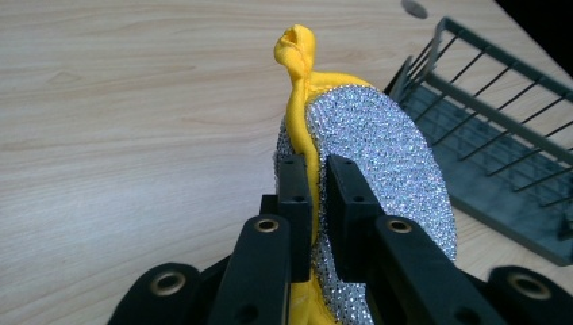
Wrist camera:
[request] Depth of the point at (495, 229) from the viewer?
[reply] 0.288 meters
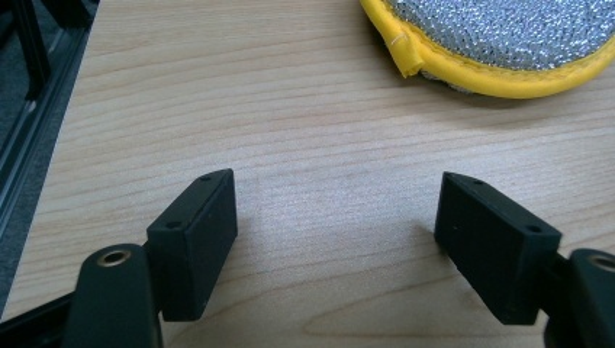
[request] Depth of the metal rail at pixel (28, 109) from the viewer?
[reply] 0.998 meters
